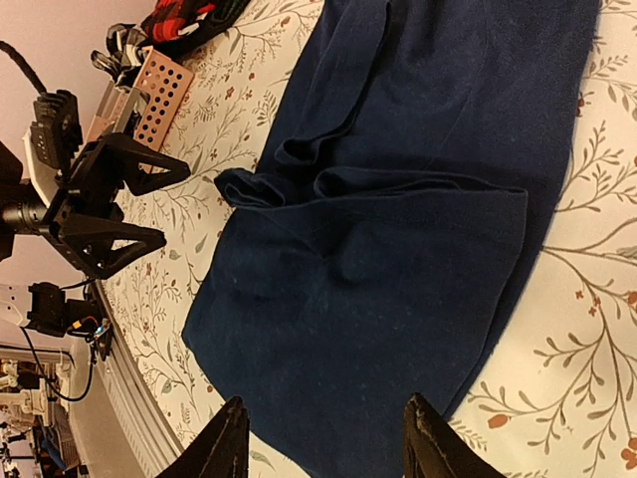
Along the viewing direction, how far away is the spot at pixel column 166, row 271? A rough figure will do. It's 38 cm away.
closest to cam between the spot at pixel column 327, row 140 and the spot at pixel column 113, row 420? The spot at pixel column 327, row 140 is closer to the camera.
For this image, is the camera closer to the spot at pixel column 148, row 342 or not, when compared with the spot at pixel column 476, row 95? no
the spot at pixel column 94, row 378 further than 100 cm from cam no
What's the range from the camera to the spot at pixel column 423, row 326? A rough figure will do. I'd estimate 16 cm.
Estimate the real-world distance between the spot at pixel column 327, row 140 and the spot at pixel column 113, row 420. A rough figure will do. About 57 cm.
